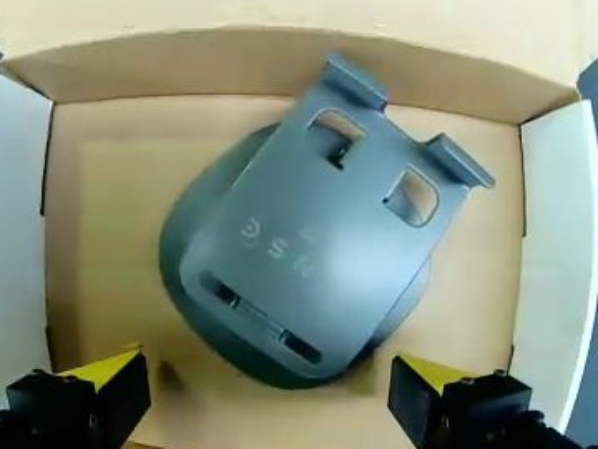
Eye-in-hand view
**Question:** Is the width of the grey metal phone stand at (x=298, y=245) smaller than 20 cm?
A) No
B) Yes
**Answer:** B

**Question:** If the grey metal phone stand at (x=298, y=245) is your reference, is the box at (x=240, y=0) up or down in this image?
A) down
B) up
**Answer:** B

